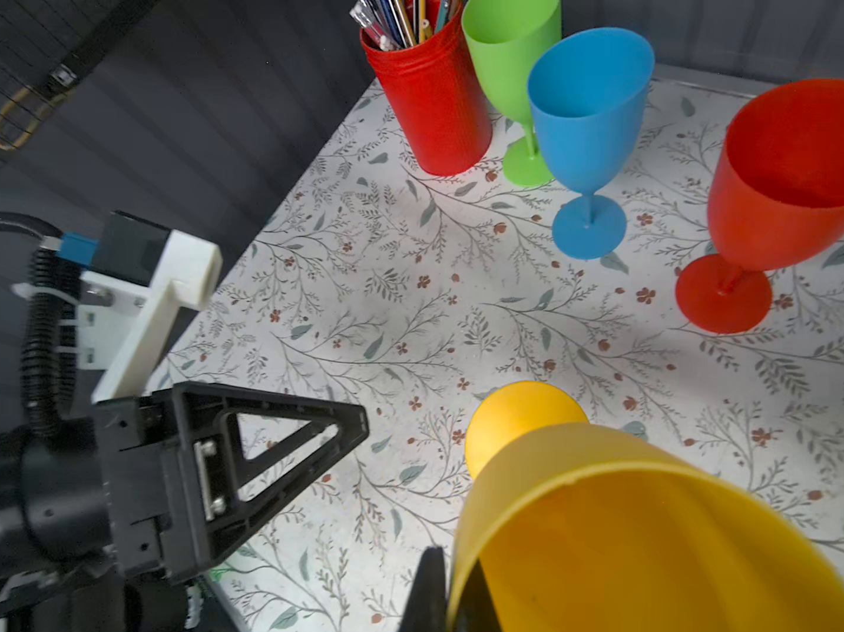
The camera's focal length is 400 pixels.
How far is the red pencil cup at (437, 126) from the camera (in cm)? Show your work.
True size ≈ 14.2 cm
Edges: (417, 46), (449, 175)
Size in the image = √((449 − 417)² + (175 − 46)²) = 133 px
Distance = focal length × true size ÷ size in the image = 400 × 14.2 ÷ 133 = 42.7 cm
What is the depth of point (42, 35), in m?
0.283
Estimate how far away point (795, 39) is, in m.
0.394
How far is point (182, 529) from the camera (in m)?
0.147
